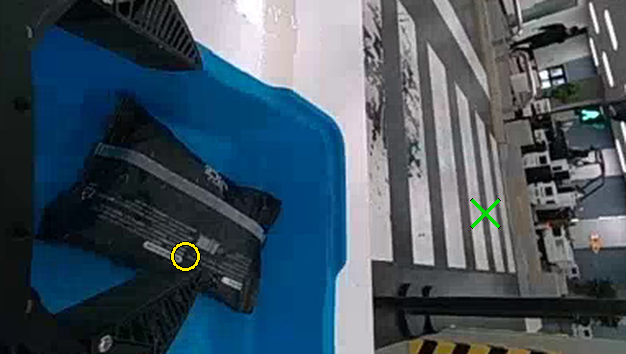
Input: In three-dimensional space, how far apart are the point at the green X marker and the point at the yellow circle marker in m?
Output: 4.78
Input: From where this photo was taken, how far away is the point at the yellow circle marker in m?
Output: 0.23
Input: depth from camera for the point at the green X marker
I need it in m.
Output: 4.41
